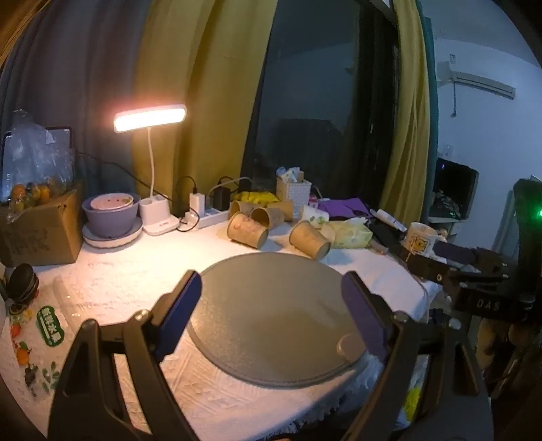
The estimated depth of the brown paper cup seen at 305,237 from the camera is 46.6 centimetres.
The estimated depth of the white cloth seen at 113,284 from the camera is 28.4 centimetres.
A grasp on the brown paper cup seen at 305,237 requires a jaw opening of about 6.2 centimetres.
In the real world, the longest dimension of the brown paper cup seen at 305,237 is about 9.8 centimetres.
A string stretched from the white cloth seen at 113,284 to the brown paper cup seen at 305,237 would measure 41.4 centimetres.
